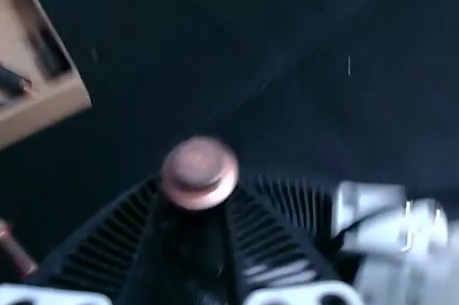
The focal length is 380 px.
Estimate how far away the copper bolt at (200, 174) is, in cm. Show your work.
Actual size ≈ 2.2 cm
Edge pixels: (169, 154), (230, 194)
Size in pixels = √((230 − 169)² + (194 − 154)²) = 73 px
Distance = focal length × actual size / size in pixels = 380 × 2.2 / 73 = 11.5 cm
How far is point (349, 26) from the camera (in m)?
0.382
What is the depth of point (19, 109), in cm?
30.0
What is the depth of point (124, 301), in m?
0.079
